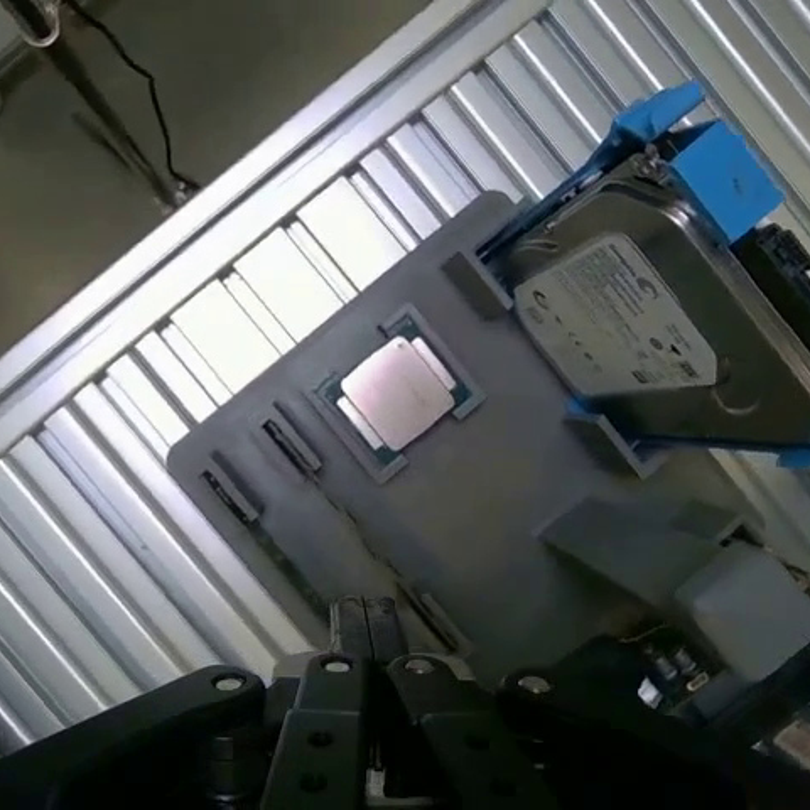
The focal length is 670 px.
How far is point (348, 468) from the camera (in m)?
0.316
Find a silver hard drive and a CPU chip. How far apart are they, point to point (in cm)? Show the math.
Silver hard drive: pixel (635, 329), depth ~ 22.5 cm
CPU chip: pixel (402, 390), depth ~ 30.2 cm
Offset in the image plane ~ 7.2 cm
Depth offset = 30.2 - 22.5 = 7.7 cm
Distance = sqrt(offset in the image plane**2 + depth offset**2) = sqrt(7.2**2 + 7.7**2) = 10.5 cm
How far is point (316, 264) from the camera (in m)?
0.325
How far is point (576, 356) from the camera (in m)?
0.280
